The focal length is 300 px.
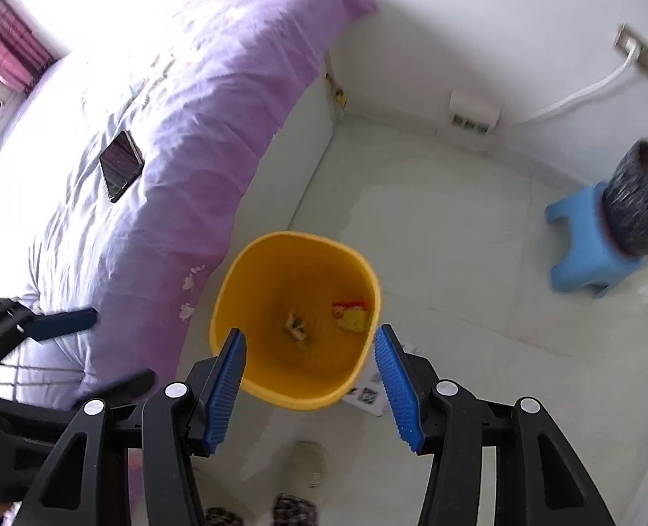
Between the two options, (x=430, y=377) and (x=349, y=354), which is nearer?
(x=430, y=377)

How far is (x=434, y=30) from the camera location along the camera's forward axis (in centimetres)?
49.3

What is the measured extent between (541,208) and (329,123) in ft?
2.35

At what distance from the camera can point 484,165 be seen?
2.599 feet

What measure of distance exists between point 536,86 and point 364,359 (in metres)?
0.74

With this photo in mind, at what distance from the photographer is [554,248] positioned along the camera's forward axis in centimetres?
68.3

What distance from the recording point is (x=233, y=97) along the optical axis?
372 mm

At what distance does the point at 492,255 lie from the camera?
0.71 meters

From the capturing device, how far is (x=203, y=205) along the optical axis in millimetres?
380

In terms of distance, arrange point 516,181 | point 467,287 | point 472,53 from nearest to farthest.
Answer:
point 472,53 < point 467,287 < point 516,181

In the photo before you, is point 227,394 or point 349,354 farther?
point 349,354

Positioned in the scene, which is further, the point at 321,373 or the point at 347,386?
the point at 321,373

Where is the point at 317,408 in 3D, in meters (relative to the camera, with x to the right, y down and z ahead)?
(-0.007, 0.178, 0.329)

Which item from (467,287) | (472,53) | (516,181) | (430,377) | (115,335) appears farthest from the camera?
(516,181)

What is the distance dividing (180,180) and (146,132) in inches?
4.99

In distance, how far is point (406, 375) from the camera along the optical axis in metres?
0.09

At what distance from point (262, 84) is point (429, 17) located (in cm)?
44.3

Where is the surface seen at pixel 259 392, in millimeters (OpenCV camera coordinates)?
(-81, 164, 341)

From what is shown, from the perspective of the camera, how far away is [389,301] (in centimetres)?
72.7

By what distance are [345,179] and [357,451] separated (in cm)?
74.5

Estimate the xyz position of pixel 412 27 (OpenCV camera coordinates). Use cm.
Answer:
(21.8, -55.6, 51.1)

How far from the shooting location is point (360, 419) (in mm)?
645

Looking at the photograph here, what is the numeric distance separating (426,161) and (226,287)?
71.1cm
